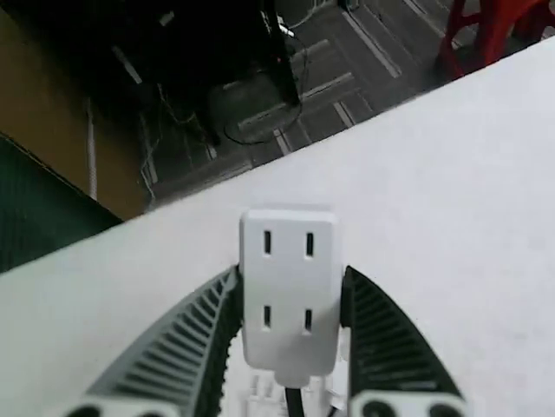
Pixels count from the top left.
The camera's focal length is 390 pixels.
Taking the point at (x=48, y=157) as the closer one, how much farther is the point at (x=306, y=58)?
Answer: 620 mm
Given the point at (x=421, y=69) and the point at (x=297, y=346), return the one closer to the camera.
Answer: the point at (x=297, y=346)
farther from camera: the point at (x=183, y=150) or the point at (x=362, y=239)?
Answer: the point at (x=183, y=150)
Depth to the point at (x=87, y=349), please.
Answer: 386 mm
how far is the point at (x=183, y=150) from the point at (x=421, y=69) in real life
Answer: 984 mm
